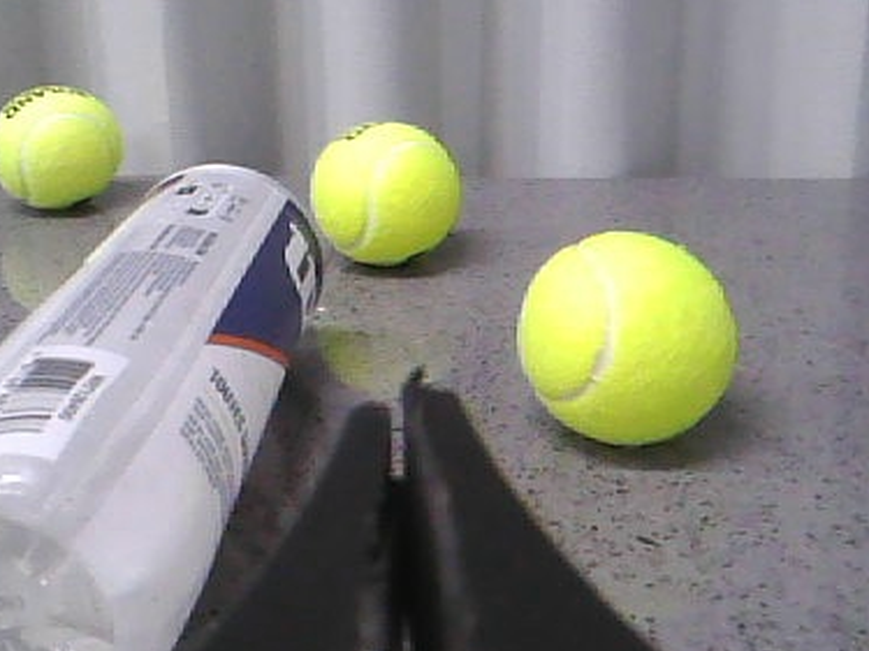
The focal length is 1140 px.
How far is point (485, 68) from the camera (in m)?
0.679
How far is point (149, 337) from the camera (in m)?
0.279
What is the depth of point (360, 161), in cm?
49.6
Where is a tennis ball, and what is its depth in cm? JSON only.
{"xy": [626, 334], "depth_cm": 33.2}
